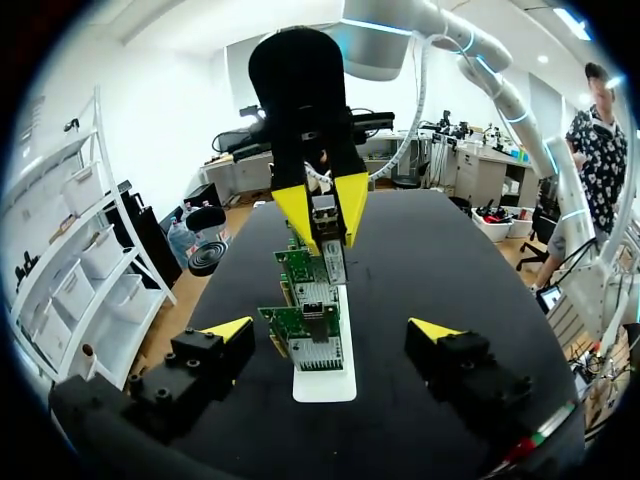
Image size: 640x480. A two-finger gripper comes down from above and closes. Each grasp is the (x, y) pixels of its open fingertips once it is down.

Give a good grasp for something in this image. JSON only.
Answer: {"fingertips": [[256, 333], [351, 320]]}

